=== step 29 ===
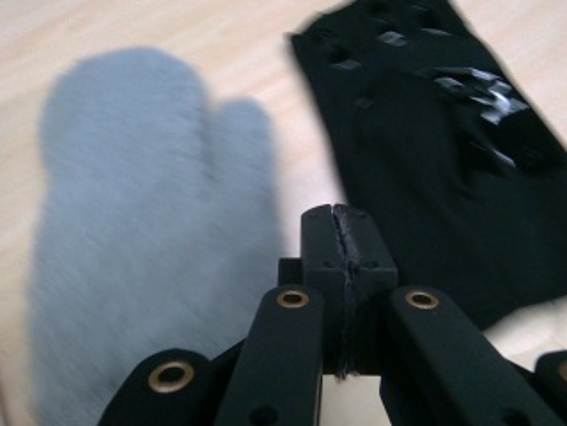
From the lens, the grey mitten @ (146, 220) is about 17.6 cm away.
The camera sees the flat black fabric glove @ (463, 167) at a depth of 16.2 cm.
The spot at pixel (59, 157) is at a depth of 19.7 cm.
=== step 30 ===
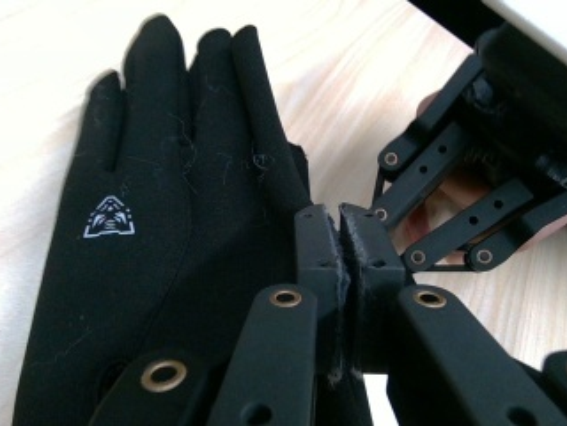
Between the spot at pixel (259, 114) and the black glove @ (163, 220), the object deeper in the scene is the spot at pixel (259, 114).
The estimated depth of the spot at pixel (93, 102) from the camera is 17.6 cm.
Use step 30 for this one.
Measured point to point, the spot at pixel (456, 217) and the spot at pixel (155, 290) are 10.7 cm apart.
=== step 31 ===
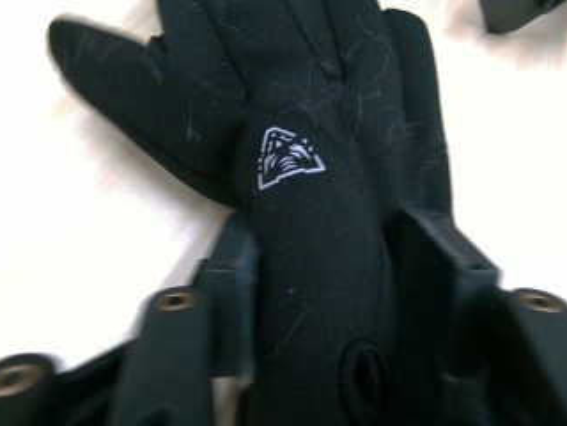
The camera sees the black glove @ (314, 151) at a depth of 9.7 cm.
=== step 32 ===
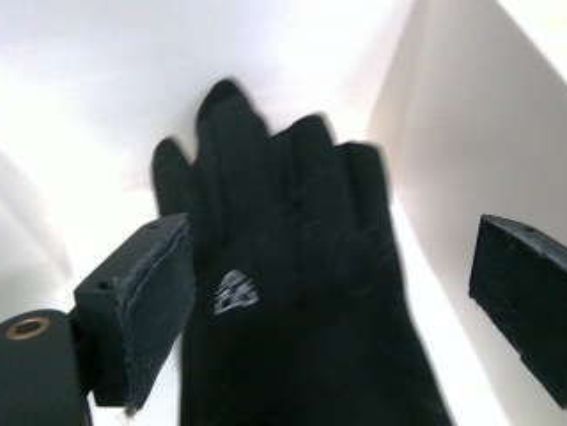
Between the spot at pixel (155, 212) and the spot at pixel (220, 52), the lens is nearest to the spot at pixel (220, 52).
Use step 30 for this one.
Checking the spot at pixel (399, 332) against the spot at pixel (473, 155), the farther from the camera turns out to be the spot at pixel (473, 155).
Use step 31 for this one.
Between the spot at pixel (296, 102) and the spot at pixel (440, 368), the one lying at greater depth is the spot at pixel (296, 102).
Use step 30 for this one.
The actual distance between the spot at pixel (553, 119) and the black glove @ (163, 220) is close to 14.0 cm.
